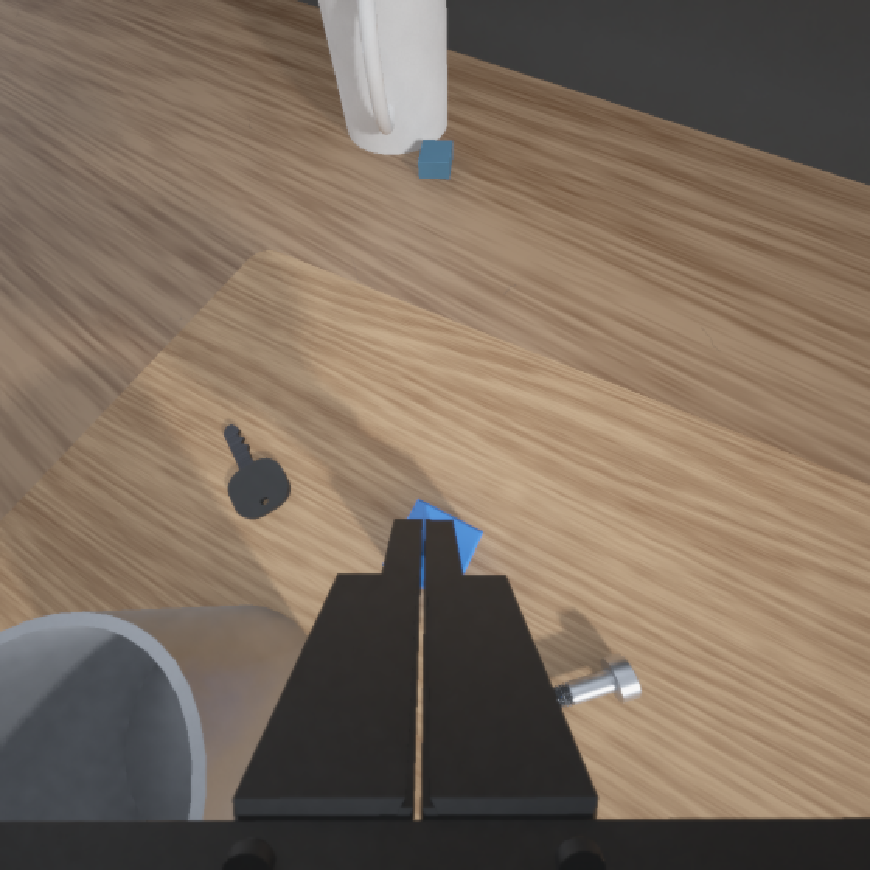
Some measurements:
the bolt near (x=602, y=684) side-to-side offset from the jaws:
Right: 6.8cm
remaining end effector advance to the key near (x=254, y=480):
5.3cm
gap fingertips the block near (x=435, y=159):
27.1cm
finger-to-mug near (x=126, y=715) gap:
13.9cm
